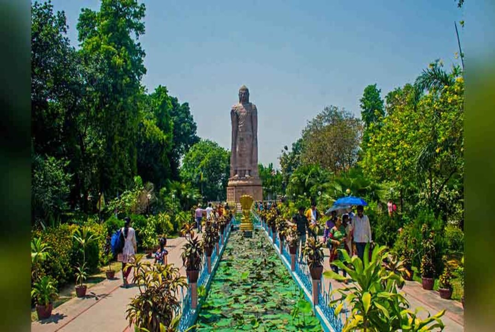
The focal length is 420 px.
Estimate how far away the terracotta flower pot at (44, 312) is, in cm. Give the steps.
Endpoints: (41, 304), (41, 320)
Real size ≈ 26.8 cm
Size in the image = 320 − 304 = 16 px
Distance from the camera = focal length × real size ÷ size in the image = 420 × 26.8 ÷ 16 = 703.5 cm
